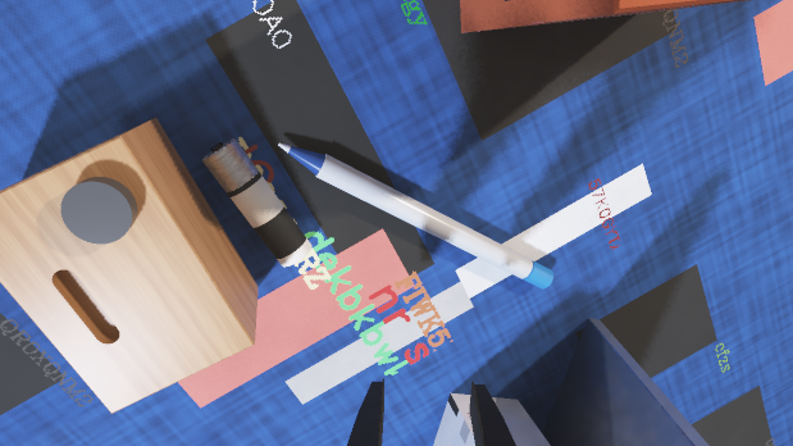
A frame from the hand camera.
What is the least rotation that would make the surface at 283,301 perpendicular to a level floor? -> 90°
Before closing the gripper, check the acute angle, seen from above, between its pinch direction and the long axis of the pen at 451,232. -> 28°
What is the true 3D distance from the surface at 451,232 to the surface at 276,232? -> 7 cm
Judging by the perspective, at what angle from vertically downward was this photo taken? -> 21°
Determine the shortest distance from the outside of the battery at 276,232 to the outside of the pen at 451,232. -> 1 cm
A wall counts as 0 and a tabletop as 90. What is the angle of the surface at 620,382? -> 13°
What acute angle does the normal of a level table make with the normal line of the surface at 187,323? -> 0°
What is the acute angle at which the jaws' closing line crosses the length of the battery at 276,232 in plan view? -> 59°
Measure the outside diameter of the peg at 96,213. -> 2 cm
